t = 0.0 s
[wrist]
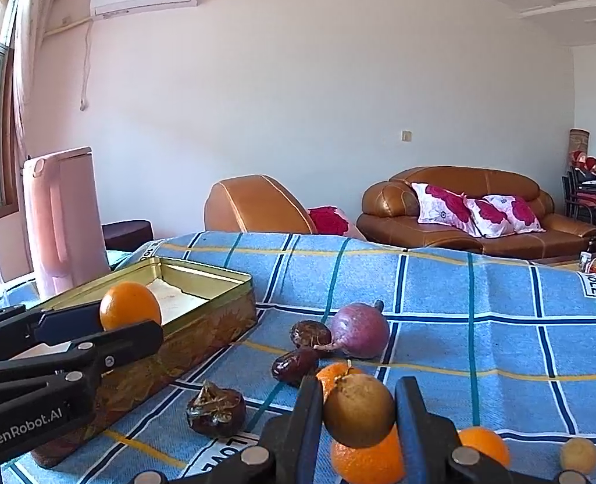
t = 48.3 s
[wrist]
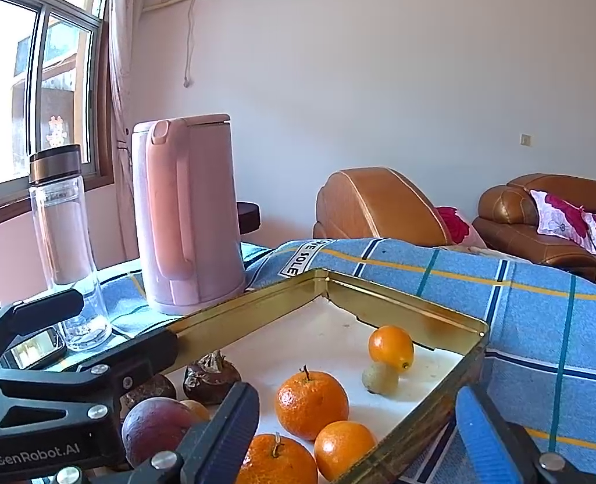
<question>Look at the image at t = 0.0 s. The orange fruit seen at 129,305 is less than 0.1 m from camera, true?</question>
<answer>No</answer>
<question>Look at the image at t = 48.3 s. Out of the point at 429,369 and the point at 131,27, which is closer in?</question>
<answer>The point at 429,369</answer>
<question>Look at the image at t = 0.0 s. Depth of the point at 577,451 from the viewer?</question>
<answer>0.137 m</answer>
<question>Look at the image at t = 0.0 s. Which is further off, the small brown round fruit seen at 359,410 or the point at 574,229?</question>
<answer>The point at 574,229</answer>
